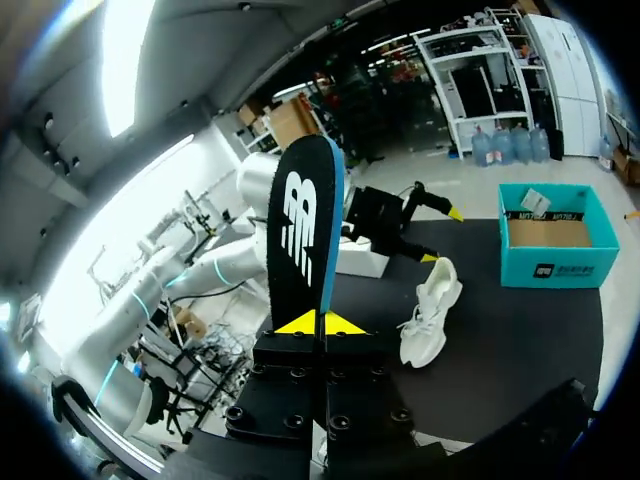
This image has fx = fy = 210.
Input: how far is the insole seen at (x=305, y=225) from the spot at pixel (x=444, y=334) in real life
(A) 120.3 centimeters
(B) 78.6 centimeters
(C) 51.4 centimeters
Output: C
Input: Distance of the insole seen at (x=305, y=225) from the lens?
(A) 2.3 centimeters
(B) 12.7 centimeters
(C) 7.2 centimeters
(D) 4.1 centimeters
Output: B
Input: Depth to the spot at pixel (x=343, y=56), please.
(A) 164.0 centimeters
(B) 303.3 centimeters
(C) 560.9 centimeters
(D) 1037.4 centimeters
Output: B
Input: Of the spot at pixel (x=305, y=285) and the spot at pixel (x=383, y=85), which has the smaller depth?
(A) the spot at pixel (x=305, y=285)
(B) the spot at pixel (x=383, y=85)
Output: A
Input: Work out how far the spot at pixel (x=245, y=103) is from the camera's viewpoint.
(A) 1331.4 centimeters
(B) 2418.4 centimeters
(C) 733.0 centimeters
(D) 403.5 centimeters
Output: D
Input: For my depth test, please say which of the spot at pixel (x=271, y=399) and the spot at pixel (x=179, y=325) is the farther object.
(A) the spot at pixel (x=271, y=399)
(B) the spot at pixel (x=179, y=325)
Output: B
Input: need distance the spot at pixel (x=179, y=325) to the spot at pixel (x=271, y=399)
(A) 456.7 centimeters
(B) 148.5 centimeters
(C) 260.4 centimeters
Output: C
